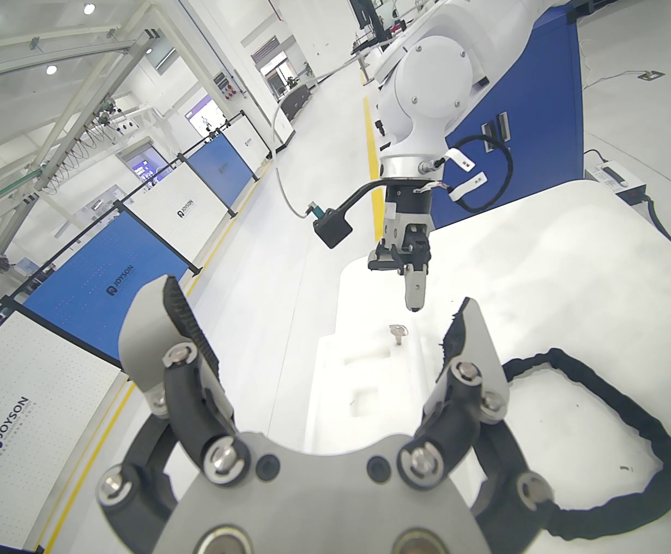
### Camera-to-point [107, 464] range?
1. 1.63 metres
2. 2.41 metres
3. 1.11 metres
1. 1.63 metres

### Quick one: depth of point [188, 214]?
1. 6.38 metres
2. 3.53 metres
2. 3.53 metres

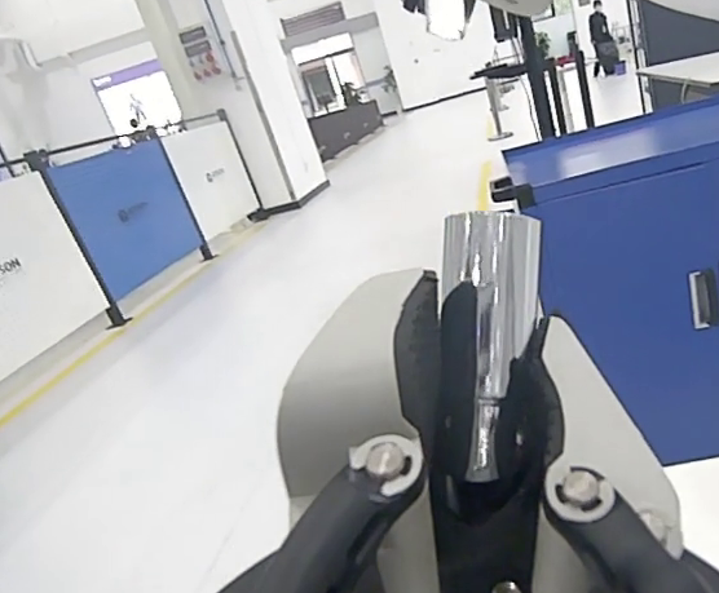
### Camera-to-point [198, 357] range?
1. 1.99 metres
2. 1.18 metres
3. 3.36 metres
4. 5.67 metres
3. 3.36 metres

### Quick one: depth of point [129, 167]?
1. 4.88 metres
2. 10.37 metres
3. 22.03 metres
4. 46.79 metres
1. 4.88 metres

